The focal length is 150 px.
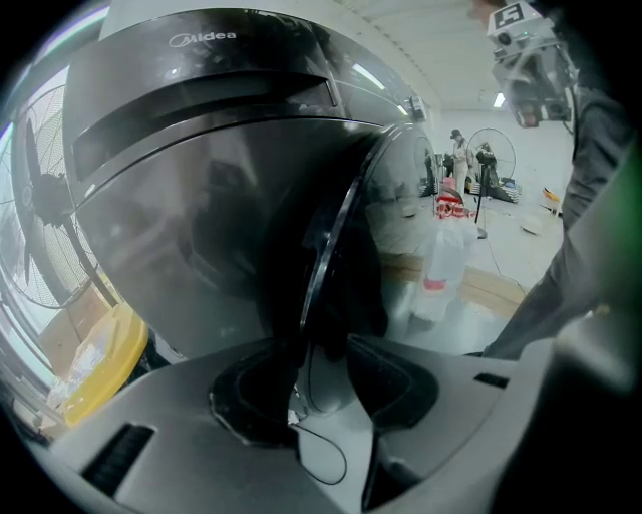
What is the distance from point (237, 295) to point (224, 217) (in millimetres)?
56

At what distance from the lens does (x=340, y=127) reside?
0.345ft

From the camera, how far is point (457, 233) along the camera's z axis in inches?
17.21

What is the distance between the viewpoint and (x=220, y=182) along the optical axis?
0.233 ft

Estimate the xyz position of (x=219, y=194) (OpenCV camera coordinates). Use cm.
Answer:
(-5.8, -3.7, 7.3)

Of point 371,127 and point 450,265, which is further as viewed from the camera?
point 450,265

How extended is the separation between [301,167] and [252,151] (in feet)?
0.119

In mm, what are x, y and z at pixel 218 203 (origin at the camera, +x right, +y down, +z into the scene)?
(-59, -32, 74)

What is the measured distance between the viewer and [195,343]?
3.44 inches

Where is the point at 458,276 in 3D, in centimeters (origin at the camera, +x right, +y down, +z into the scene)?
(58.6, 7.5, 50.8)

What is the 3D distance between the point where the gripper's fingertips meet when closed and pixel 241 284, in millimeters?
74

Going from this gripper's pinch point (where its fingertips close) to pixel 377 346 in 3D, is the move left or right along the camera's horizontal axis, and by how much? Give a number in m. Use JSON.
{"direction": "right", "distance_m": 0.022}

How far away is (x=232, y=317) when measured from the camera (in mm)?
103

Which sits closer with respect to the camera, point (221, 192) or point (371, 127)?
point (221, 192)

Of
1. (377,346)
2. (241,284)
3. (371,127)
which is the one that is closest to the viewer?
(377,346)

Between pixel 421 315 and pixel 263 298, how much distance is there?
0.731 m

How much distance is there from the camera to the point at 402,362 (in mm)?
53

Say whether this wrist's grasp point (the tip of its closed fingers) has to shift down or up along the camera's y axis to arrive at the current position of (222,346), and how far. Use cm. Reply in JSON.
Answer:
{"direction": "down", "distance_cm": 2.1}

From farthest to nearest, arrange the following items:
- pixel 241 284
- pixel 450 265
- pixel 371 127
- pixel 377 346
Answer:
1. pixel 450 265
2. pixel 371 127
3. pixel 241 284
4. pixel 377 346

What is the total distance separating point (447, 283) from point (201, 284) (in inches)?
29.84

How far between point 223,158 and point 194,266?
0.065 metres

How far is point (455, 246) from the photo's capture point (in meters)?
0.440

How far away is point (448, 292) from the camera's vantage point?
21.45 inches

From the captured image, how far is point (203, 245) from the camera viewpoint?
0.076m

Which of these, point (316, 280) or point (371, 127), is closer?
point (316, 280)

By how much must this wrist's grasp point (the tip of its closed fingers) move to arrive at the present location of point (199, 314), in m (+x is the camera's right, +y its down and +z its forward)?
(-0.092, -0.014, -0.025)

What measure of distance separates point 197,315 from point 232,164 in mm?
101
